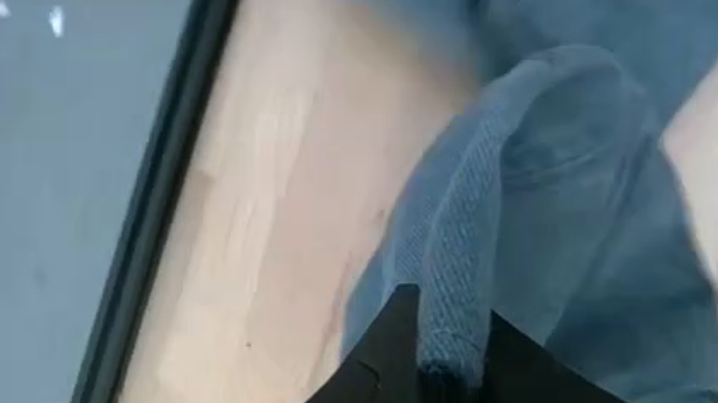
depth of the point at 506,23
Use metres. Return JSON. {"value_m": 0.280}
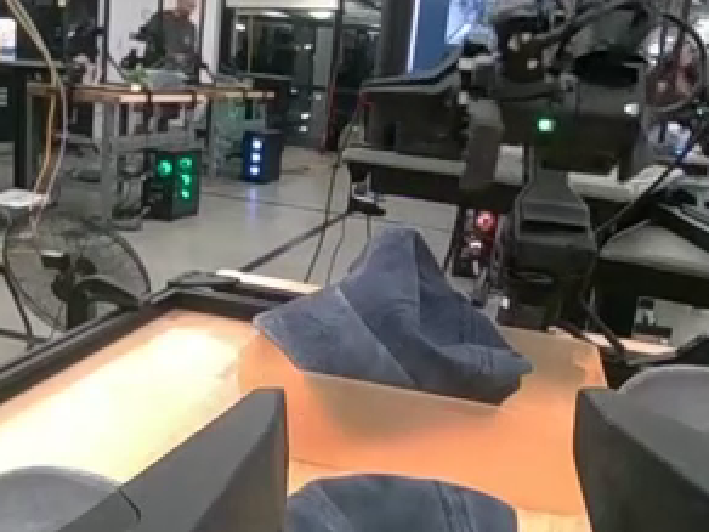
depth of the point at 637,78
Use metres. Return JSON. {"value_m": 0.586}
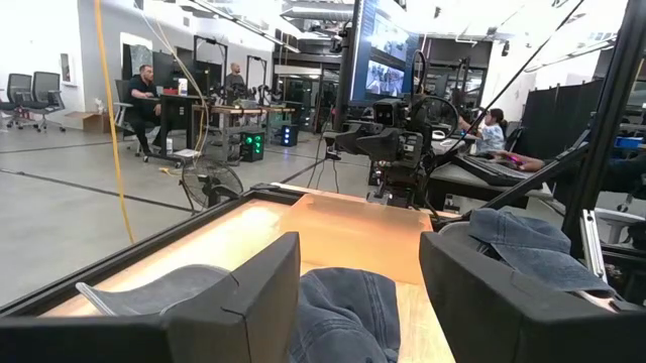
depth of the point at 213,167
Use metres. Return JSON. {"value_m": 2.702}
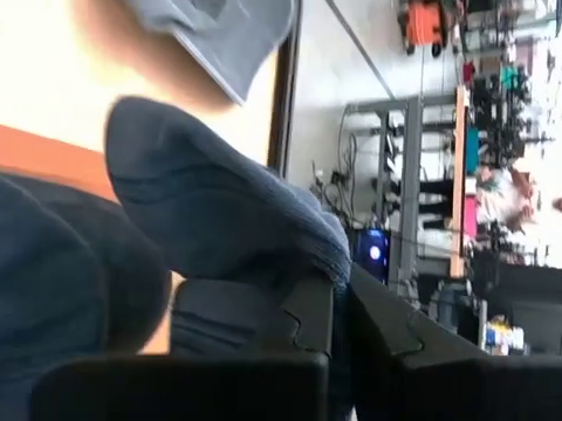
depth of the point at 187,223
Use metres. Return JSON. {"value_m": 0.130}
